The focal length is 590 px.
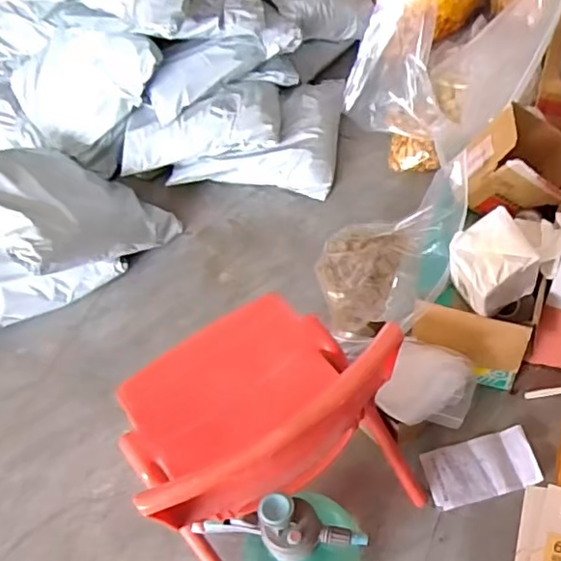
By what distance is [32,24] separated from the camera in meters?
1.372

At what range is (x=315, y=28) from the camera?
1.364 metres

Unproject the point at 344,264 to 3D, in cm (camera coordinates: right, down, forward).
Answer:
(12.0, -1.6, 105.4)

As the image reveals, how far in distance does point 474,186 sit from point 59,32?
83.0 cm

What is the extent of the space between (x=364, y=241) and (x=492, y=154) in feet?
0.906

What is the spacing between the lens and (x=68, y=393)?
1.111 meters

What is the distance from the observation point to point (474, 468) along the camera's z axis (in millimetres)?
902

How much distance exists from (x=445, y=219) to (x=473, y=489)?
43.0 centimetres

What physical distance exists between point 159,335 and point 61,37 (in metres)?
0.575

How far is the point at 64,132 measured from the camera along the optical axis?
4.300ft

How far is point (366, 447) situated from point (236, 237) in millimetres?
531

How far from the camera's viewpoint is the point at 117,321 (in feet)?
3.859

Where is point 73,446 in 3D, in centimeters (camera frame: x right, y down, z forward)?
(-33.5, 28.8, 100.2)

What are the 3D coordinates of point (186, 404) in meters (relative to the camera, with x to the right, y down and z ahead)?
(-0.118, 0.172, 0.788)

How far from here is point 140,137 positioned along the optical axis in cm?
124.7

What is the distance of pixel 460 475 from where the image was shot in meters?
0.898

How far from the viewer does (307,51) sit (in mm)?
1411

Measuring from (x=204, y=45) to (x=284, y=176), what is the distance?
26.7 centimetres
